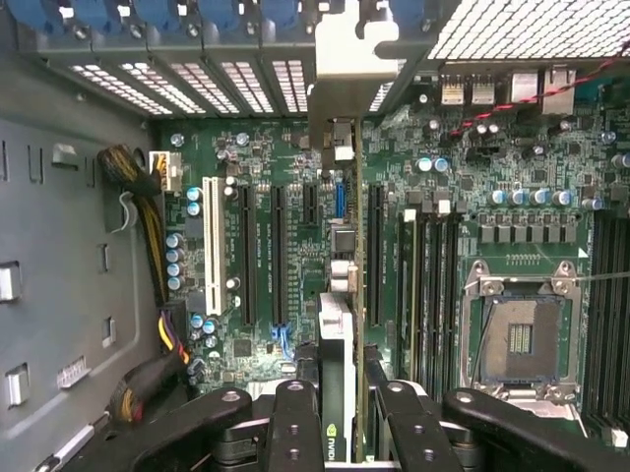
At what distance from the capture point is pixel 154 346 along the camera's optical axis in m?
0.249

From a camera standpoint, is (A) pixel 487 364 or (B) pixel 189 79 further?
(A) pixel 487 364

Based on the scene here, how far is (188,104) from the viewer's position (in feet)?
0.698

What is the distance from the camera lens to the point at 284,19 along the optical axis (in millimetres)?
127

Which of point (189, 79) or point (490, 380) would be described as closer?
point (189, 79)

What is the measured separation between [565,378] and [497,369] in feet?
0.150

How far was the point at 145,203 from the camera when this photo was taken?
0.222 metres

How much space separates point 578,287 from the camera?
247 millimetres

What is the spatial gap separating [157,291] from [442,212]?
0.185 m

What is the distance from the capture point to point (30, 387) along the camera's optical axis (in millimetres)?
145

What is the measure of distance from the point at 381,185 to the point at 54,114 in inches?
6.62

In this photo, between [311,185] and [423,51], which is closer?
[423,51]

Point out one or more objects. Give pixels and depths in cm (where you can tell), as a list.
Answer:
- edge-on green gpu card (336, 334)
- motherboard (266, 256): 25.1 cm

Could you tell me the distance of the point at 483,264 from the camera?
24.7 centimetres

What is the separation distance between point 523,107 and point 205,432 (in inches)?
9.06

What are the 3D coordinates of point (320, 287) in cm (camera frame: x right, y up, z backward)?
(0.4, -3.0, -25.2)

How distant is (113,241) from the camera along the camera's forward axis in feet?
0.672

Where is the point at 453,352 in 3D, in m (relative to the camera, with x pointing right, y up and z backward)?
(0.091, -0.073, -0.252)
